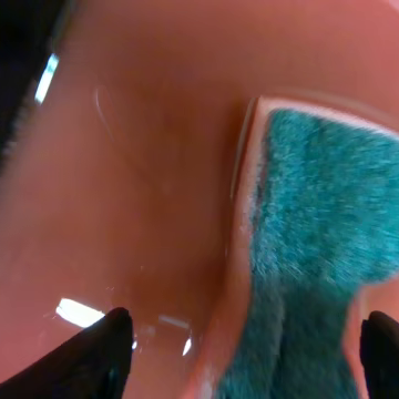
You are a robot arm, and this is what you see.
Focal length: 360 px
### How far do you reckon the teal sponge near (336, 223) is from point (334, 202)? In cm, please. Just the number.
0.6

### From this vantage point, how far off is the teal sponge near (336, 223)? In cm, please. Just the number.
9.2

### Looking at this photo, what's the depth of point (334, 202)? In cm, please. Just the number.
9.1

